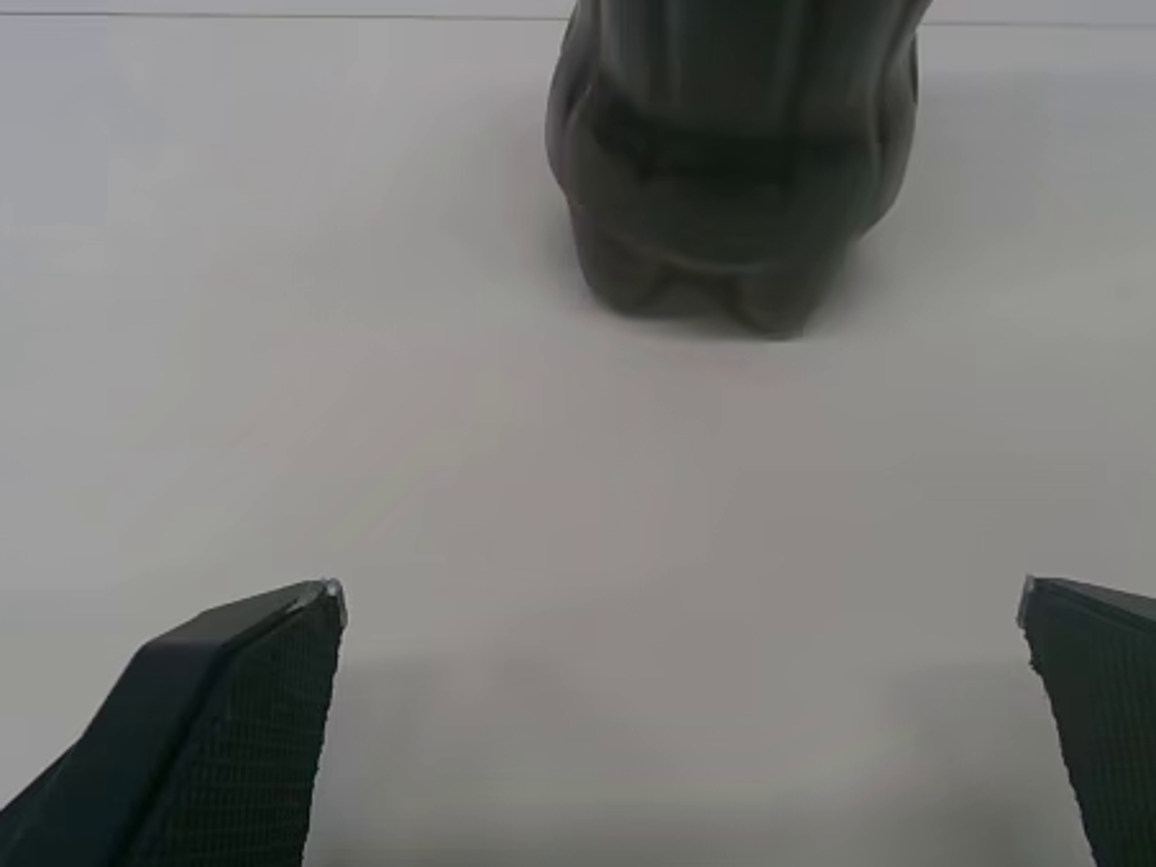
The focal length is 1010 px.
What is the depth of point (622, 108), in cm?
12.6
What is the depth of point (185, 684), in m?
0.071
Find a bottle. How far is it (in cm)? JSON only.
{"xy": [732, 108], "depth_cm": 12.0}
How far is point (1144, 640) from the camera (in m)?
0.081
